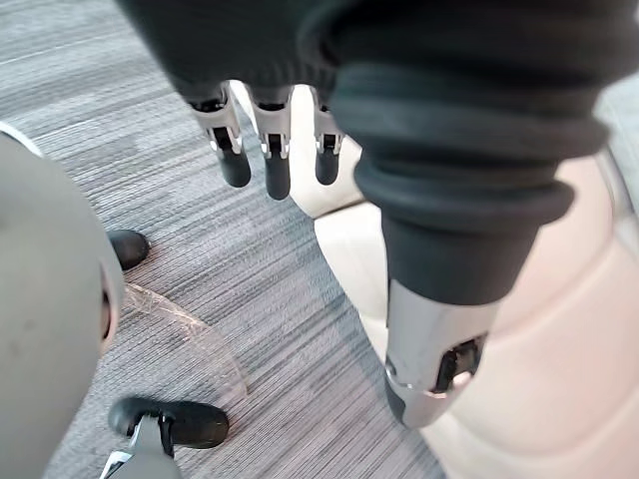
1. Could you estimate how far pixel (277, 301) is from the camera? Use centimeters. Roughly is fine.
60 cm
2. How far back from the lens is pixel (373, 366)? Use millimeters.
658 mm
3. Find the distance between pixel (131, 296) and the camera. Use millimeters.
501 mm
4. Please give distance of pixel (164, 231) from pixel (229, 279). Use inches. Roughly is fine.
6 in
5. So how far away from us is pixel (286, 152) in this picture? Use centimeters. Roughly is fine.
17 cm
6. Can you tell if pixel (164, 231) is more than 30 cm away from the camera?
yep
